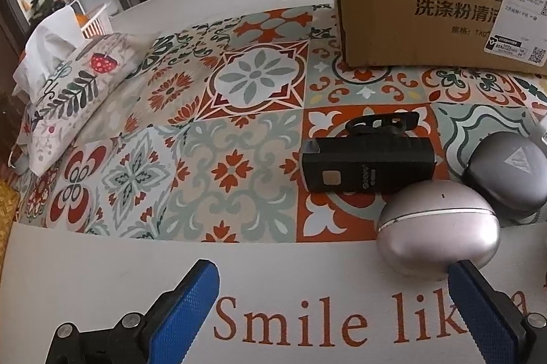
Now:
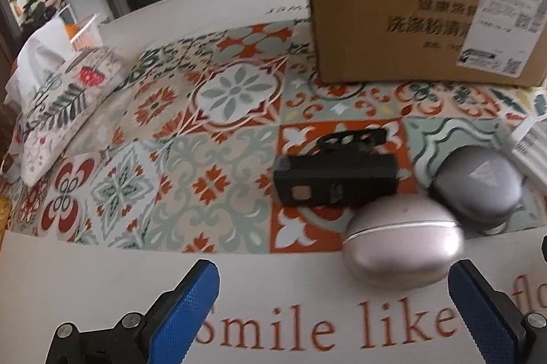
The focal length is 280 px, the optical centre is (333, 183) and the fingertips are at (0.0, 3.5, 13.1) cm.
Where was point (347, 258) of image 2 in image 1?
[381, 246]
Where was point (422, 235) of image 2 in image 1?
[458, 223]
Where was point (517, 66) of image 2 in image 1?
[542, 55]
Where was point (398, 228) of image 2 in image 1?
[434, 215]
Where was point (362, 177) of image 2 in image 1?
[395, 161]
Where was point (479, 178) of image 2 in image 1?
[513, 164]
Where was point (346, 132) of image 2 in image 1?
[375, 116]
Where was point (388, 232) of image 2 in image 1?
[423, 219]
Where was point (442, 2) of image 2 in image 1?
out of view
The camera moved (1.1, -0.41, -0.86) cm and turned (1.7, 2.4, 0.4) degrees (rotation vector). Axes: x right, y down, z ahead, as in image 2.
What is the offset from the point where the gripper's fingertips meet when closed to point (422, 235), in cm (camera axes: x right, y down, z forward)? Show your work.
Match in image 1: (458, 223)
Lens distortion: too large to triangulate
Depth by eye ≈ 12.9 cm
Right of the camera ≈ 4.3 cm
Down from the camera ≈ 2.5 cm
From the fingertips = (right, down, depth) − fingertips = (4.3, 2.5, 12.9) − (0.0, 3.5, 13.1) = (4.3, -1.0, -0.2) cm
Between the fingers? maybe
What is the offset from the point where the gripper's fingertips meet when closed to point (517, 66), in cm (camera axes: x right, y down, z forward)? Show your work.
Match in image 1: (542, 55)
Lens distortion: too large to triangulate
Depth by eye ≈ 20.3 cm
Right of the camera ≈ 17.1 cm
Down from the camera ≈ -10.9 cm
From the fingertips = (right, down, depth) − fingertips = (17.1, -10.9, 20.3) − (0.0, 3.5, 13.1) = (17.1, -14.4, 7.2) cm
Between the fingers? no
